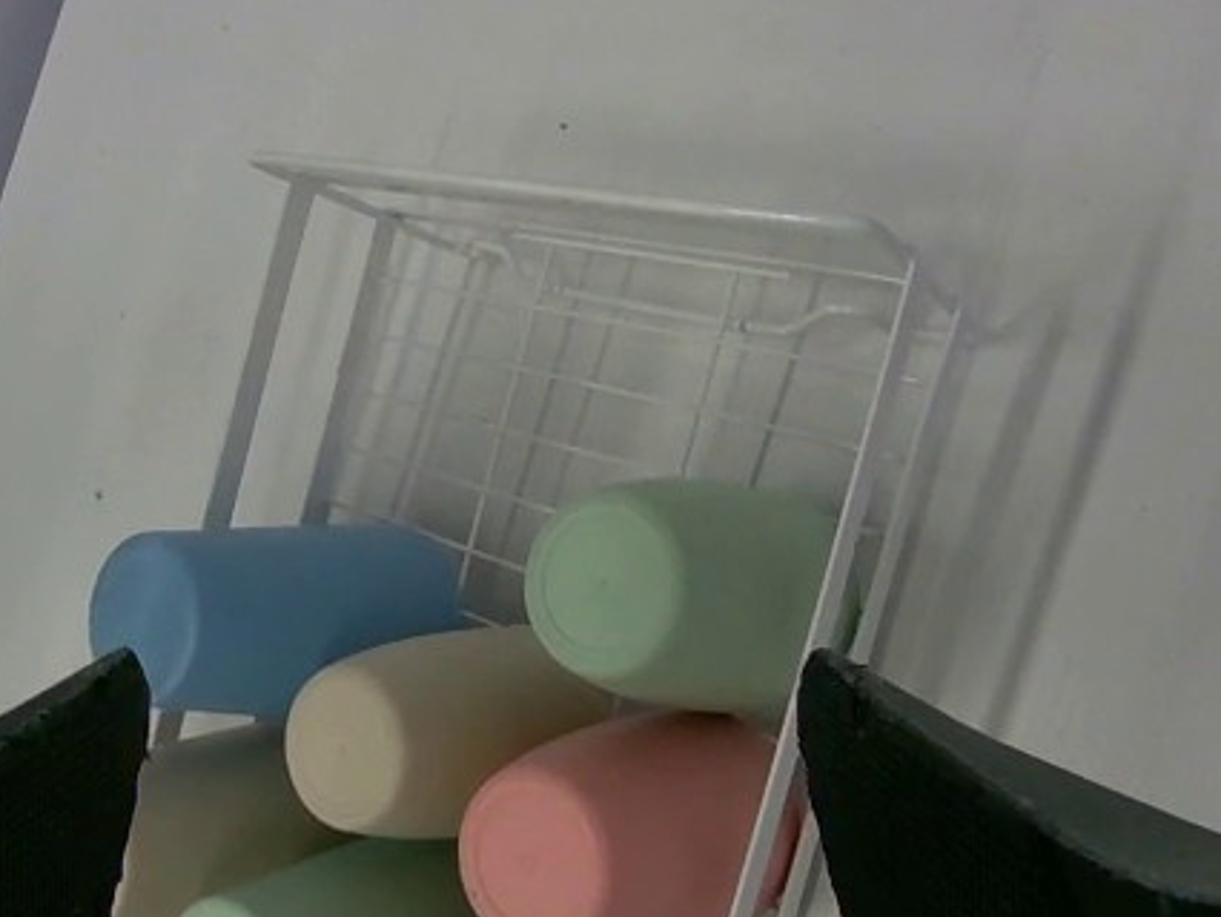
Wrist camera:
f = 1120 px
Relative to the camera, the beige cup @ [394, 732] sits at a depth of 13.6 inches.
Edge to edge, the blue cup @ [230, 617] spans 2.8 inches.
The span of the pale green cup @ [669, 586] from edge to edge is 3.4 inches.
